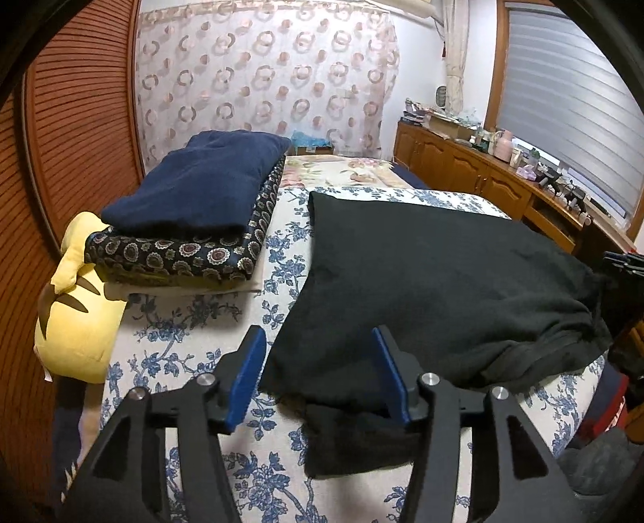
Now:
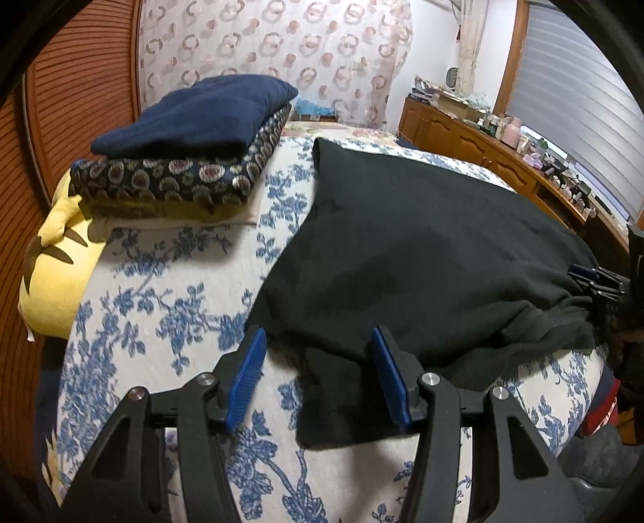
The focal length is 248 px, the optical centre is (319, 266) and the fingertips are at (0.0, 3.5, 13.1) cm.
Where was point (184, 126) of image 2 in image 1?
[188, 206]
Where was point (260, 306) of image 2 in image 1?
[268, 370]
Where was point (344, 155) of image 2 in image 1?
[338, 207]
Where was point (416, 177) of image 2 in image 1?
[408, 221]
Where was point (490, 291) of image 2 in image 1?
[474, 335]
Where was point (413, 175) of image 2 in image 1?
[405, 219]
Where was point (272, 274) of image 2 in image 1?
[278, 339]
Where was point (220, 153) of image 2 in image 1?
[224, 234]
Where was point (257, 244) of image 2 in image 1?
[263, 311]
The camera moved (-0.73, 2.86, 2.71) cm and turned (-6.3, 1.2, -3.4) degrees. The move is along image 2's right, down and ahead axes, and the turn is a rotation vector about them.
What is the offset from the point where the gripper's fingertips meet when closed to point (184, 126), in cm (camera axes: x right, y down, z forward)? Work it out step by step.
Match in image 1: (188, 206)
Lens distortion: too large to triangulate
Depth: about 13.8 cm
Right of the camera: about -9.7 cm
Down from the camera: about -10.2 cm
From the fingertips = (right, down, depth) - fingertips = (-9.7, -10.2, 13.8) - (0.0, 3.5, 13.1) = (-9.7, -13.7, 0.7) cm
Between the fingers? no
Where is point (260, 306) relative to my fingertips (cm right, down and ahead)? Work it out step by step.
Match in image 1: (268, 370)
Lens distortion: too large to triangulate
Depth: about 13.6 cm
Right of the camera = (x - centre x) * depth / focal length = (260 - 319) * 13.6 / 248 = -3.2 cm
Down from the camera = (y - centre y) * depth / focal length = (306 - 266) * 13.6 / 248 = 2.2 cm
From the fingertips = (right, down, depth) - fingertips = (-3.2, 2.2, 13.6) - (0.0, 3.5, 13.1) = (-3.2, -1.3, 0.5) cm
Between the fingers? maybe
